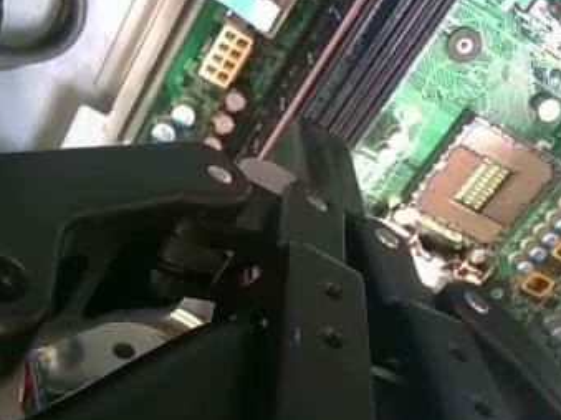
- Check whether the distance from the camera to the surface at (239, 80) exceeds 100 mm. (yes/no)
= yes
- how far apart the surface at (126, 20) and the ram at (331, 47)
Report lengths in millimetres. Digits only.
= 83
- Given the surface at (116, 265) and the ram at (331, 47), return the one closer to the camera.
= surface at (116, 265)
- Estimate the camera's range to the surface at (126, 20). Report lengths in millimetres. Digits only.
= 221
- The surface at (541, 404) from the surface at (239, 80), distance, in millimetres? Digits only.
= 143
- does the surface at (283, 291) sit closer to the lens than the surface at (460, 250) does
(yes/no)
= yes
